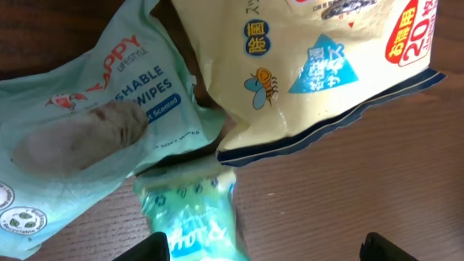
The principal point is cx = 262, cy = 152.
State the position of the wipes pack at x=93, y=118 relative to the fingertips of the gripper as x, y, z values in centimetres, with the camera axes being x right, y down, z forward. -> -6.3, -4.7, 0.8
